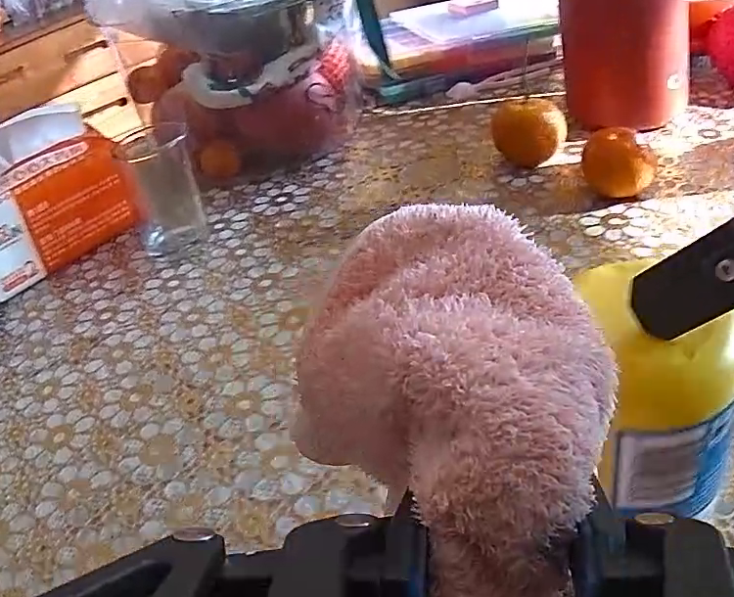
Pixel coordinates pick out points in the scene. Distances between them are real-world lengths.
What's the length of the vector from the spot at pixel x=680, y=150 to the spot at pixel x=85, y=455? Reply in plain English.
They're about 43.6 cm apart.

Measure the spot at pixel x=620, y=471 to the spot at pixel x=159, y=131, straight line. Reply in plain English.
I'd say 37.9 cm.

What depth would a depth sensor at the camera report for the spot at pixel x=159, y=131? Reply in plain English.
Estimated at 46.6 cm.

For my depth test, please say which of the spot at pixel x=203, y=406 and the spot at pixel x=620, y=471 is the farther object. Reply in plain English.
It's the spot at pixel x=203, y=406.

